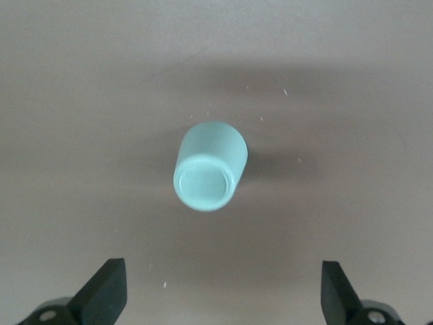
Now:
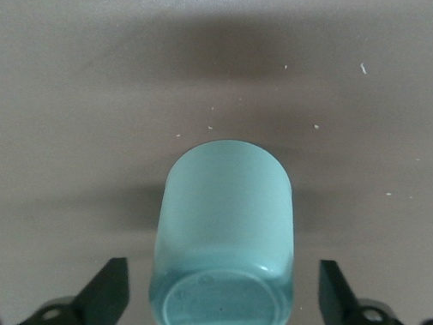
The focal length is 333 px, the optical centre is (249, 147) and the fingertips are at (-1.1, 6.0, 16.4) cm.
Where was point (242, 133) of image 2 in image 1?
[226, 119]
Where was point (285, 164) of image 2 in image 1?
[246, 136]
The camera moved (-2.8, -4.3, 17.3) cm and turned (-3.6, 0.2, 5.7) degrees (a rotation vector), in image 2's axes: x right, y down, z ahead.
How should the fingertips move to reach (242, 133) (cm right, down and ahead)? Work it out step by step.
Same point in image 1: (226, 119)
Lens distortion: small
With the camera's turn undone = (226, 119) rotated by (3.6, -0.2, -5.7) degrees = (221, 100)
Parallax in y = 100 - 133 = -33 px
Pixels from centre = 100 - 147 = -47 px
Depth = (focal length * move down - pixels from centre * move ahead) / parallax = (333 * (-4.3) - (-47) * 17.3) / (-33) = (-1431.9 - (-813.1)) / (-33) = -618.8 / (-33) = 18.8 cm
Right of the camera = (x - centre x) * depth / focal length = (242 - 249) * 18.8 / 333 = -0.4 cm
Down from the camera = (y - centre y) * depth / focal length = (133 - 147) * 18.8 / 333 = -0.8 cm
Offset = (right, down, depth) - fingertips = (-0.4, -0.8, 18.8) - (-1.1, 6.0, 16.4) = (0.7, -6.8, 2.4) cm
Would the fingertips close on that exact spot? no
